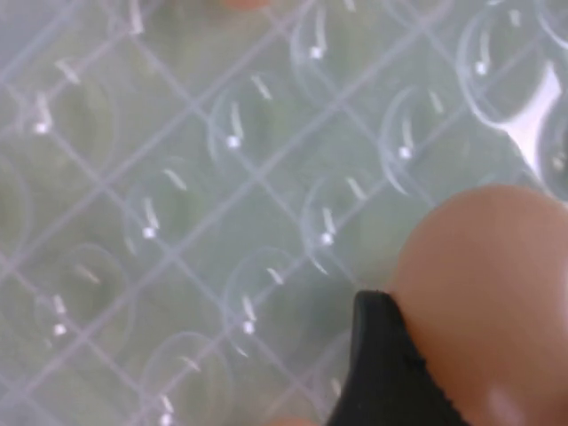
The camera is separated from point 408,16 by 23.3cm.
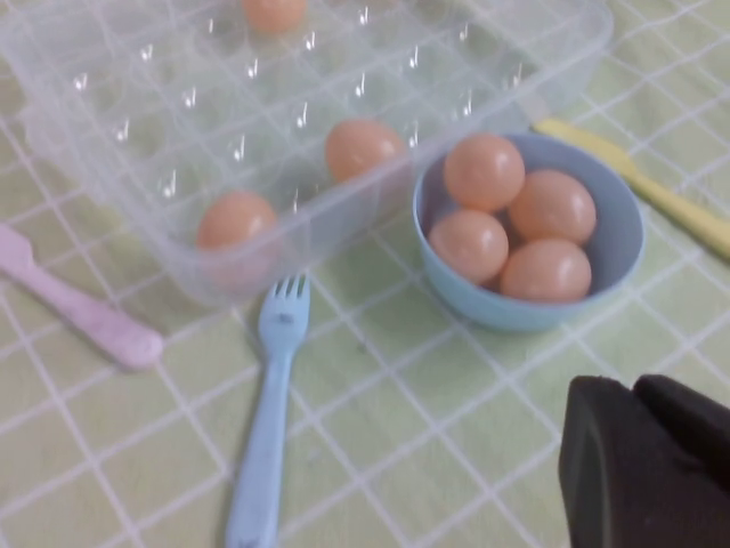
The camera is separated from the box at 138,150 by 42.5cm.
